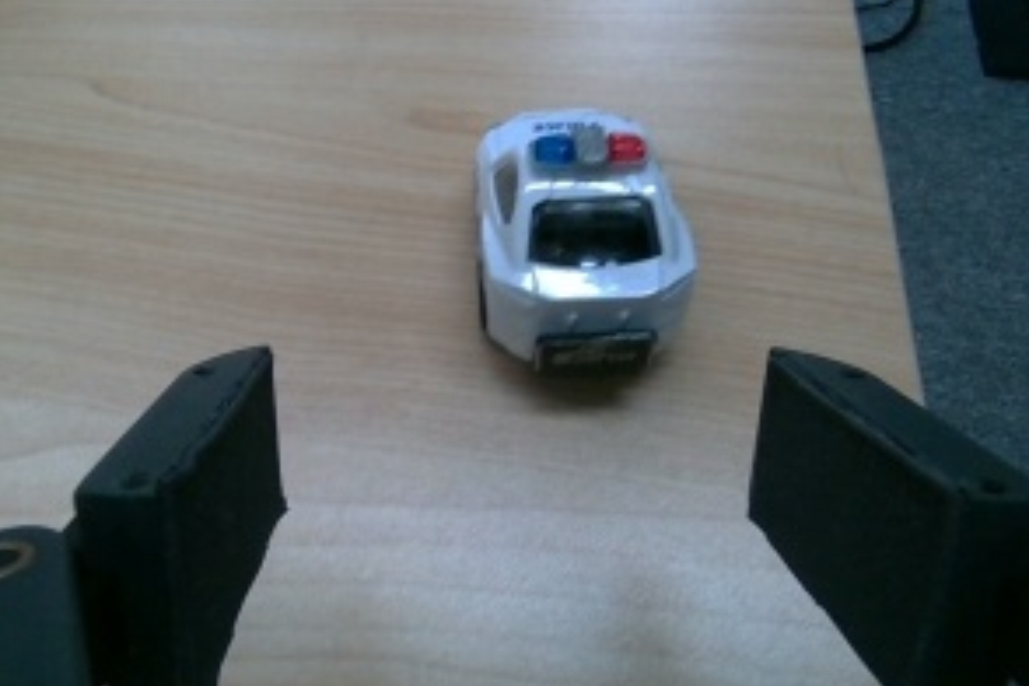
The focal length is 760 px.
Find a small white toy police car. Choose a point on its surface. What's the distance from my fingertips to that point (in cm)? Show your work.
Where the fingertips would meet: pixel (509, 414), depth ≈ 11.2 cm
Small white toy police car: pixel (589, 257), depth ≈ 13.9 cm
Forward = object depth - fingertip depth = 13.9 - 11.2 = 2.7 cm
Right of the fingertips ≈ 1.7 cm
Down from the fingertips ≈ -2.7 cm
Distance = √(forward² + right² + down²) = √(2.7² + 1.7² + (-2.7)²) = 4.2 cm
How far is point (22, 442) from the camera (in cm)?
15.5
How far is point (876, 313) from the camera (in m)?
0.161
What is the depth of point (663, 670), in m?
0.128
